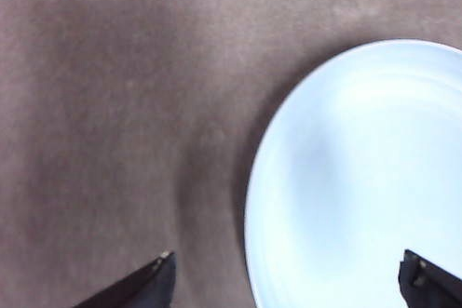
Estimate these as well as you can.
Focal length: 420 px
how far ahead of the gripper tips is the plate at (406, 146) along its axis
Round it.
12 cm or so.
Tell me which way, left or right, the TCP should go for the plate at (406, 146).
Right for the plate at (406, 146).
